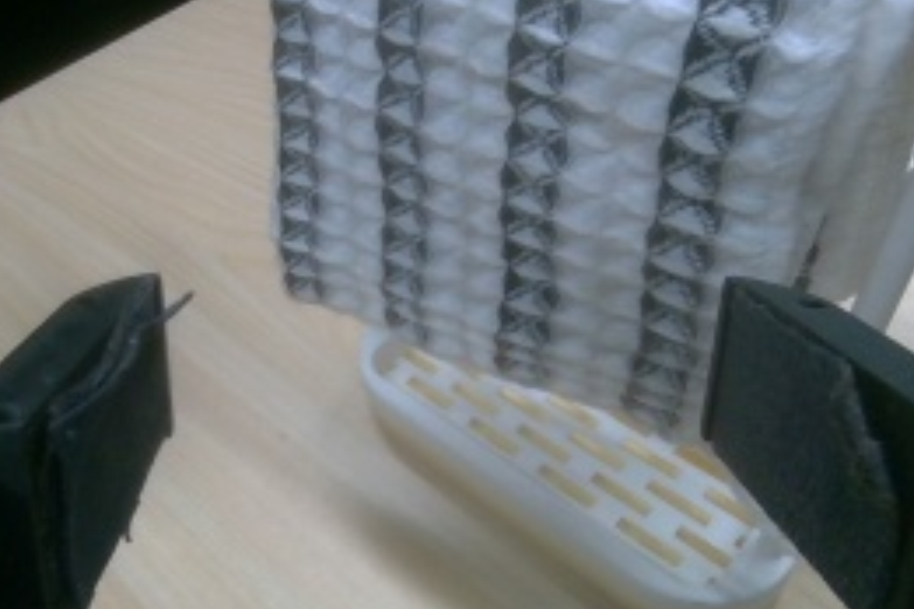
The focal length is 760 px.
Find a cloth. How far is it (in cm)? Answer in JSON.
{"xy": [600, 92], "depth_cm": 15.0}
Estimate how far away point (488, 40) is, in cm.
16.2
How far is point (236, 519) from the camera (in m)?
0.28
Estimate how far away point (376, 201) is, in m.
0.20
